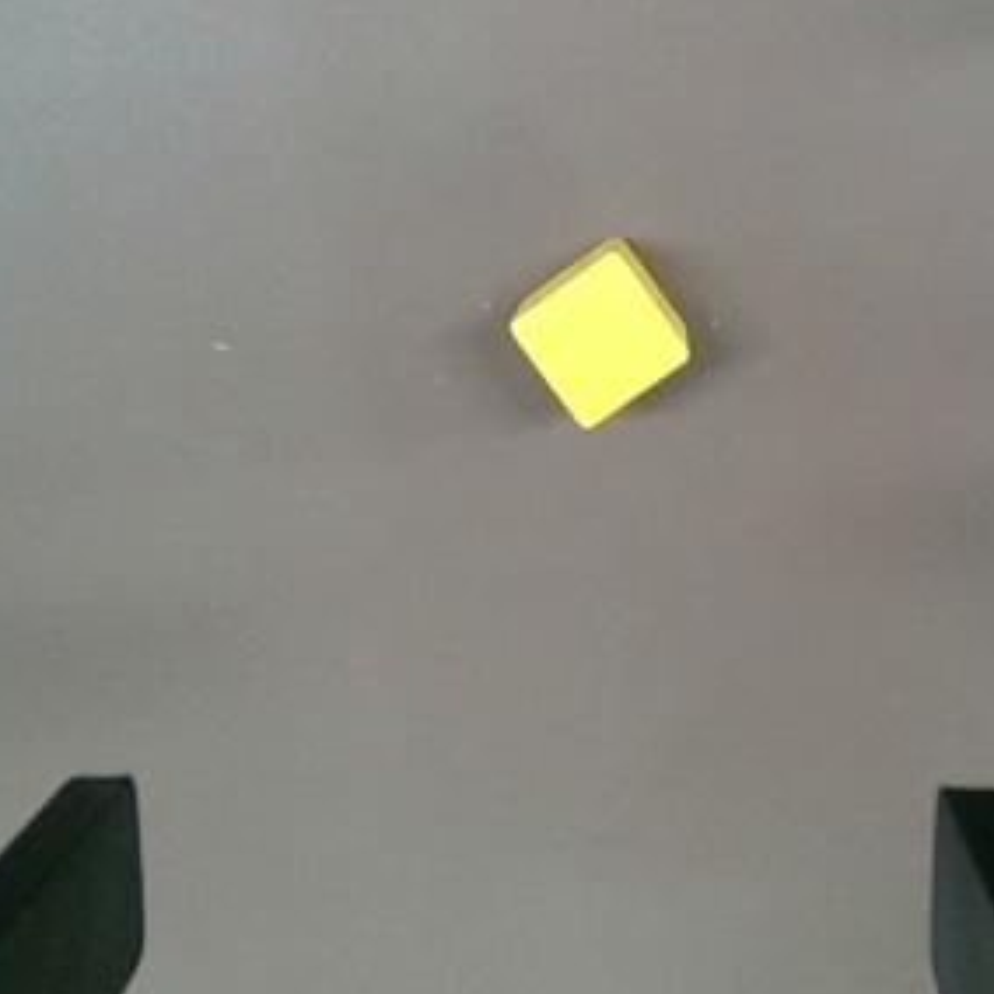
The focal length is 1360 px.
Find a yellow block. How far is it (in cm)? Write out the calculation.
Position in the image: (603, 337)
Endpoints: (542, 377), (658, 292)
Span in pixels = √((658 − 542)² + (377 − 292)²) = 144 px
Actual span ≈ 5.2 cm
Depth = focal length × actual span / span in pixels = 1360 × 5.2 / 144 = 49.1 cm
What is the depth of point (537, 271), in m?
0.543
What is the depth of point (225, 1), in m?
0.525
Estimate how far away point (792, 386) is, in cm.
54.9
